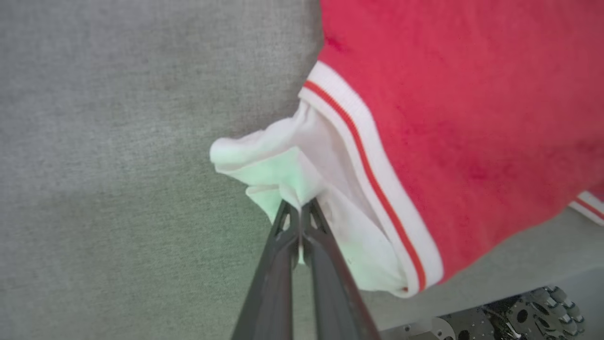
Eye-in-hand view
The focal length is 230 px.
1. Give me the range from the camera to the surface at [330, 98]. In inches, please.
4.5 inches
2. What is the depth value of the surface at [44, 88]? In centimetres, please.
10.8 centimetres
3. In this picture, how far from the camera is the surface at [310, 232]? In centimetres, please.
8.2 centimetres
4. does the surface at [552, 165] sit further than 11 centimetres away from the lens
Yes
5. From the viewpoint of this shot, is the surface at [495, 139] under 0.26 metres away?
Yes
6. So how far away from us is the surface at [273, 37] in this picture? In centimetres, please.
11.9 centimetres
